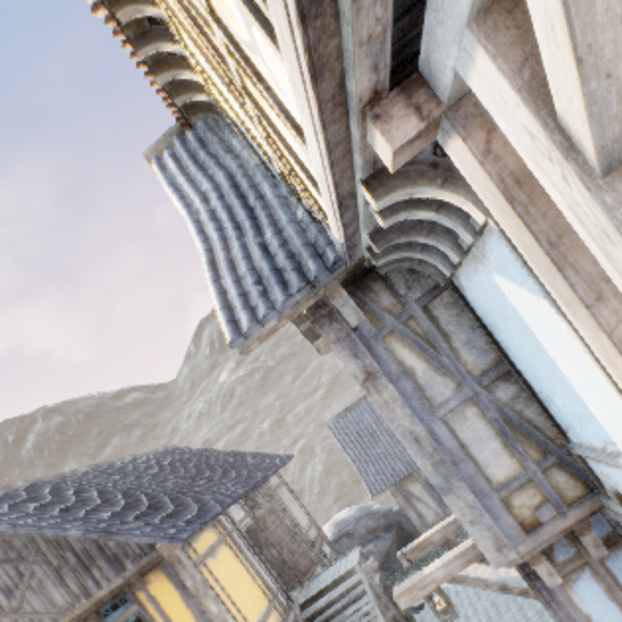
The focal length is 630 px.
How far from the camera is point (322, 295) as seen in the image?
18.6 feet

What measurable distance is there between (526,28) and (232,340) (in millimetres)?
3791

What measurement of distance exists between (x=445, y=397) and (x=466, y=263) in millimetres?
1458

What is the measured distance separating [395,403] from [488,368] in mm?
876

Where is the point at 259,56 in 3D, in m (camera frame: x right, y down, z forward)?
(-0.22, -1.10, 3.09)

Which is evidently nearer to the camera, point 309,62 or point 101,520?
point 309,62

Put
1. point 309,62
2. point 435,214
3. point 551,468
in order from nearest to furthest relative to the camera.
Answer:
point 309,62 < point 435,214 < point 551,468

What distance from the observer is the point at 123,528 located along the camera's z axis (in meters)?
10.2

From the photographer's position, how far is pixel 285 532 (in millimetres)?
16232

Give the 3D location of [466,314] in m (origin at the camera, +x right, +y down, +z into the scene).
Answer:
(1.38, 0.07, 5.59)

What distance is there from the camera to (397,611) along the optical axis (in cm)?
1469

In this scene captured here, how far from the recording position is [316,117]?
8.48ft

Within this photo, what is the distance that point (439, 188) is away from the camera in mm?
3354

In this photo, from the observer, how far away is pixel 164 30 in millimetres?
6295

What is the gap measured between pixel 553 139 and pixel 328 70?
0.80m

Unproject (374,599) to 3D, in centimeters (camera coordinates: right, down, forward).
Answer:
(135, 617, 1257)

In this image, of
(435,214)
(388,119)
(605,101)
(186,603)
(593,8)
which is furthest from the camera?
(186,603)

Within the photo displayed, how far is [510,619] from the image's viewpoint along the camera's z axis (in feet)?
43.2

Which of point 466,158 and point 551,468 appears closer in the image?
point 466,158

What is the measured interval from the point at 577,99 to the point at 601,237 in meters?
0.45

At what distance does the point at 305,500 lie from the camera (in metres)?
56.2

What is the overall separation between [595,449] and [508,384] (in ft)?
3.57
